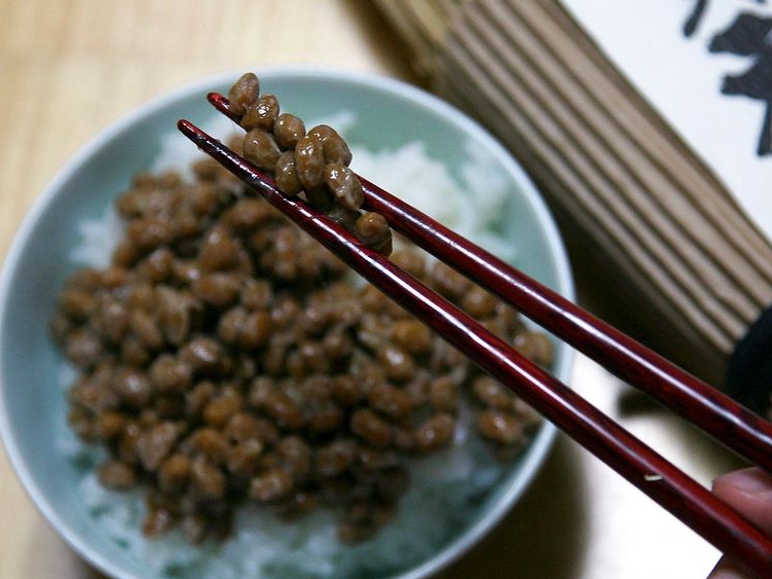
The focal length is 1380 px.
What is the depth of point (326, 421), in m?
0.304
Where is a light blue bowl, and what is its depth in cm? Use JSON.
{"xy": [95, 195], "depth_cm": 33.3}
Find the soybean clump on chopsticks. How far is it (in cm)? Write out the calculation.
Position in the image: (304, 161)
Opposite edges: (231, 89), (391, 248)
Size in pixels = √((391 - 231)² + (248 - 89)²) = 226 px
Physical size ≈ 3.8 cm
Distance = focal length × physical size / size in pixels = 1380 × 3.8 / 226 = 23.2 cm
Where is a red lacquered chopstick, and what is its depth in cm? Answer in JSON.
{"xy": [628, 356], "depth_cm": 22.4}
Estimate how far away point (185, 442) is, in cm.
30.8
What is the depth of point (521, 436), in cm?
30.8
